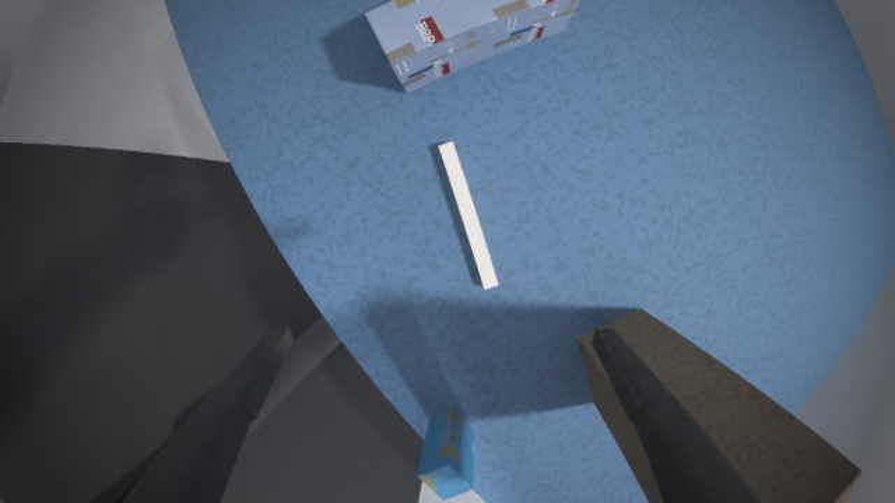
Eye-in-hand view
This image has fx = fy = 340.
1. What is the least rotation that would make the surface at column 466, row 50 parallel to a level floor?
90 degrees
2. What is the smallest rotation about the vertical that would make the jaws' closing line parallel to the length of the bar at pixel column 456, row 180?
72 degrees
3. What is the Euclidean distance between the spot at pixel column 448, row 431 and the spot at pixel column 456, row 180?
20.6 cm
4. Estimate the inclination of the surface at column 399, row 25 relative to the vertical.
90 degrees
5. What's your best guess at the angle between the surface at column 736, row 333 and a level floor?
0 degrees
